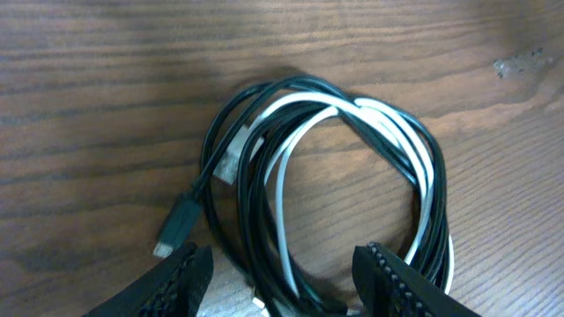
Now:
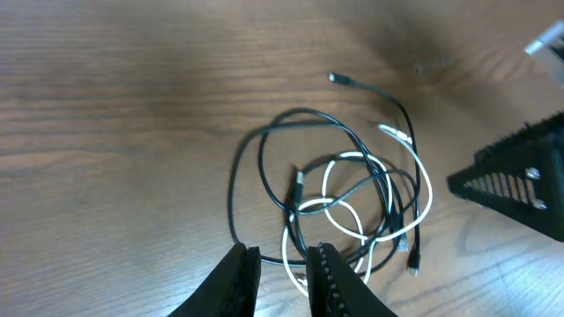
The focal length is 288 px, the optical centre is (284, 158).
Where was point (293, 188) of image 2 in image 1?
out of view
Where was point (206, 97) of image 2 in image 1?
[38, 160]
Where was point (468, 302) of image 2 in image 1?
out of view
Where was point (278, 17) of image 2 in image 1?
out of view
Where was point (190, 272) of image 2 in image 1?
out of view
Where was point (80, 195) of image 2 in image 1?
out of view
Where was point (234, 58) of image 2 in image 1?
[128, 56]
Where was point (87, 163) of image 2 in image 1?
out of view
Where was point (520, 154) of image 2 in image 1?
moved
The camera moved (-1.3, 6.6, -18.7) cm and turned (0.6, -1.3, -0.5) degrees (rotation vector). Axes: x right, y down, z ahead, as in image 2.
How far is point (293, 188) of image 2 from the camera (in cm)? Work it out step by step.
Match in image 1: out of view, so can't triangulate
Depth ≈ 31.0 cm
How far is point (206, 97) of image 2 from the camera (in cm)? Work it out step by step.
Match in image 1: (38, 160)
Lens distortion: small
With the camera's turn undone = (38, 160) rotated by (-0.6, 1.3, 0.5) degrees = (49, 161)
Shift in x = 49 - 206 = -157 px
Pixels from centre = 49 - 284 = -235 px
Depth = (focal length × move right - pixels from centre × move ahead) / shift = (288 × (-1.3) - (-235) × (-18.7)) / (-157) = (-374.4 - 4394.5) / (-157) = -4768.9 / (-157) = 30.4 cm
